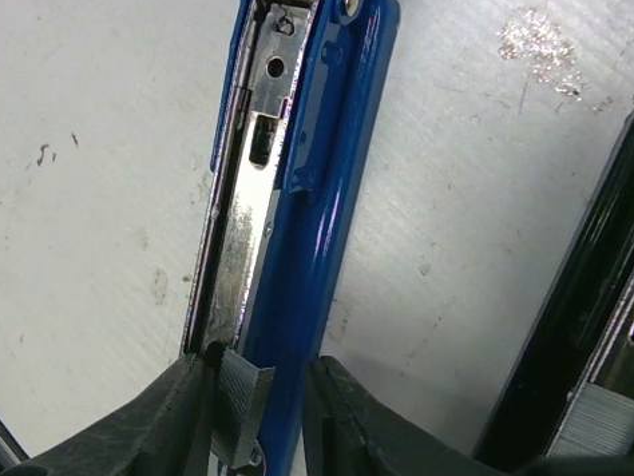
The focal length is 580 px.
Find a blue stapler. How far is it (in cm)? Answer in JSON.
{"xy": [317, 20], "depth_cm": 11.9}
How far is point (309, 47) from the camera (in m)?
0.12
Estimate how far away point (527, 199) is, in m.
0.13
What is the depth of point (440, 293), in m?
0.15
